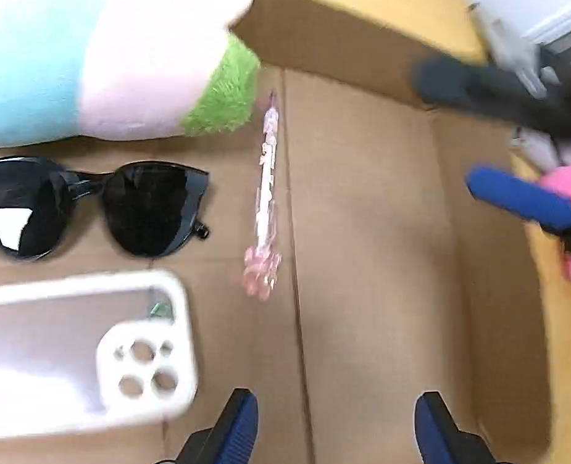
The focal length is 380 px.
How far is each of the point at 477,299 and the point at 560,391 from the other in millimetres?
213

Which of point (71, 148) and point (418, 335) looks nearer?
point (71, 148)

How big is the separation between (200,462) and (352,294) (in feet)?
0.644

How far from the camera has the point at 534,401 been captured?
0.772 ft

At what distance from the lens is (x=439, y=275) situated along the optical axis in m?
0.300

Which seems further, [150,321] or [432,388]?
[432,388]

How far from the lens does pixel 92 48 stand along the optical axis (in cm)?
15.3

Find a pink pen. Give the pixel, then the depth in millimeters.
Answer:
(265, 198), 251 millimeters

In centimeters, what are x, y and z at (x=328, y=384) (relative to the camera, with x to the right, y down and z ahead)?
(2.7, 9.7, 22.8)

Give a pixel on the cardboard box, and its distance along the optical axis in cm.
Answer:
[376, 253], 27.8 cm

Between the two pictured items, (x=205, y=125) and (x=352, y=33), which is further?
(x=352, y=33)

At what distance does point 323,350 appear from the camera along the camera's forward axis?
0.234 m

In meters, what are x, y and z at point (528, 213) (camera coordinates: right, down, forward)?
(0.125, -0.014, 0.169)

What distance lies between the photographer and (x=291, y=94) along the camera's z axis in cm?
29.4

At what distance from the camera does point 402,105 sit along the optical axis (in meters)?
0.352

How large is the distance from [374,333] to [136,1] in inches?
10.03

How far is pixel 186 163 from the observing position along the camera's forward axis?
0.237 metres

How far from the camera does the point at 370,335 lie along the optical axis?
0.830 feet

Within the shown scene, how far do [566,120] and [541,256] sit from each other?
38.5 centimetres

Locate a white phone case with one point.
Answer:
[68,349]
